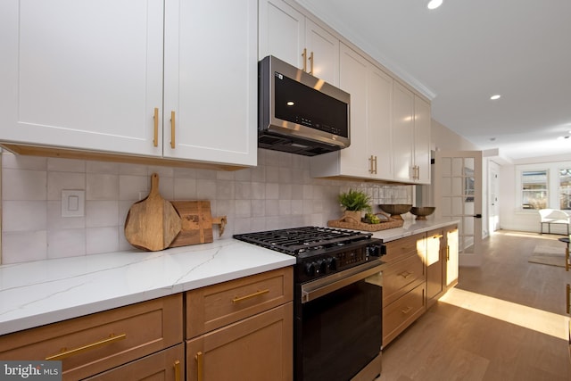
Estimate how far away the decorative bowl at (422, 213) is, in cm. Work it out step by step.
Edge pixels: (410, 212), (434, 211)
Real size ~ 29.8 cm
Size in the image = sqrt((434 - 410)**2 + (212 - 211)**2) = 24 px
Focal length ~ 250 px
Distance from the camera = focal length * real size / size in the image = 250 * 29.8 / 24 = 310.4 cm
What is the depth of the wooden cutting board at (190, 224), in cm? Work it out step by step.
Edge pixels: (191, 200), (191, 245)
Real size ~ 25.8 cm
Size in the image = 245 - 200 = 45 px
Distance from the camera = focal length * real size / size in the image = 250 * 25.8 / 45 = 143.3 cm
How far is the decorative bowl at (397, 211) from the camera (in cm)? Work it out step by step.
Edge pixels: (378, 206), (412, 206)
Real size ~ 35.9 cm
Size in the image = 412 - 378 = 34 px
Distance from the camera = focal length * real size / size in the image = 250 * 35.9 / 34 = 264.0 cm
